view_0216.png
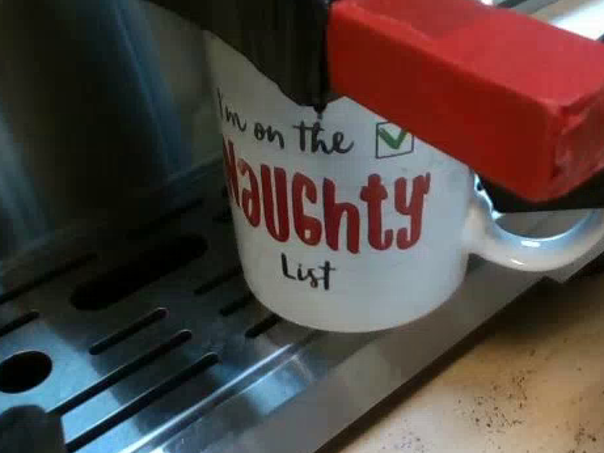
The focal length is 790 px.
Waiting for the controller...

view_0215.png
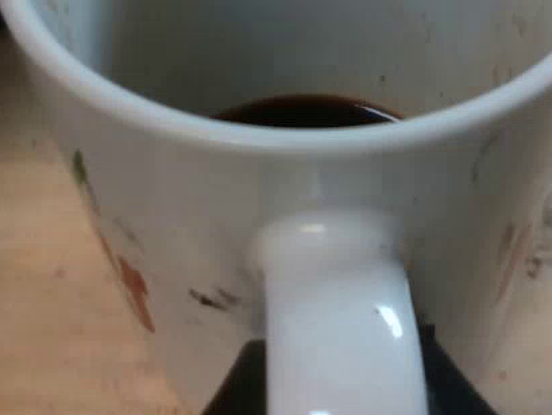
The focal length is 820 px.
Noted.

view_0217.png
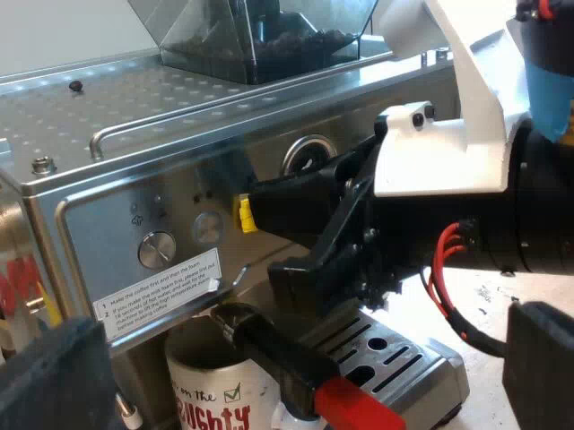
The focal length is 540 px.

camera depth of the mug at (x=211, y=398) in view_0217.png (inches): 14.9
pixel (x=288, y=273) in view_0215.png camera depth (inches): 3.8
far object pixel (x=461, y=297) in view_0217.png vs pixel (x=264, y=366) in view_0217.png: pixel (x=461, y=297) in view_0217.png
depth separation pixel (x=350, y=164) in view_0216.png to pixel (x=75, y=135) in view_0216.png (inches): 4.2
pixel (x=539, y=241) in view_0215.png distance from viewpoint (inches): 7.6
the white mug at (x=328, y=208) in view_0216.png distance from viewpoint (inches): 8.5
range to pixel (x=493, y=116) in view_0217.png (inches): 8.4
